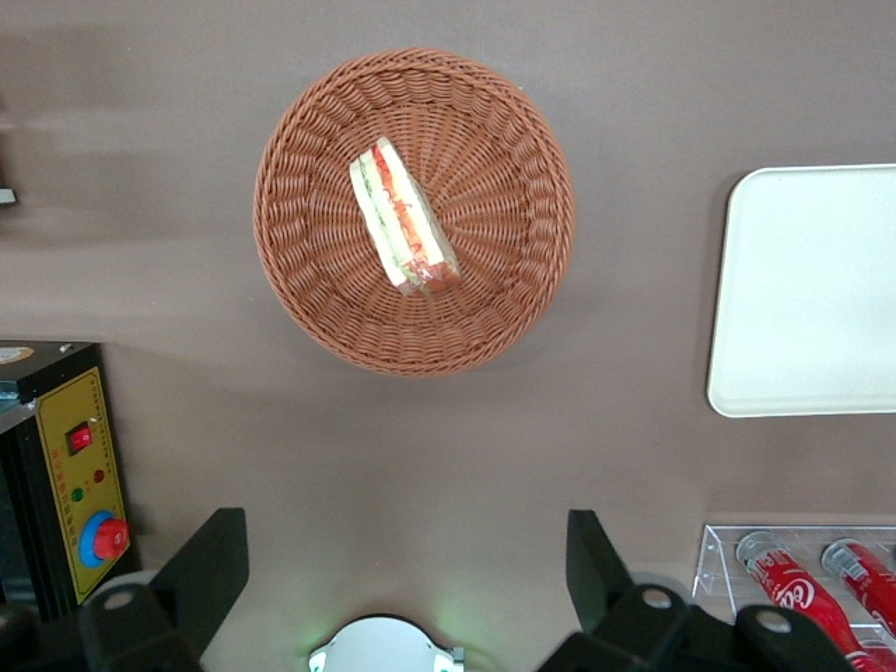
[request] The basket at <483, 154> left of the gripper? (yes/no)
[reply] no
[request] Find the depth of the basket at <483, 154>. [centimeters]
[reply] about 51.4 centimetres
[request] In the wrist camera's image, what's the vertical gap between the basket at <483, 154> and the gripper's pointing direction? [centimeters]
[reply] up 17.0 centimetres
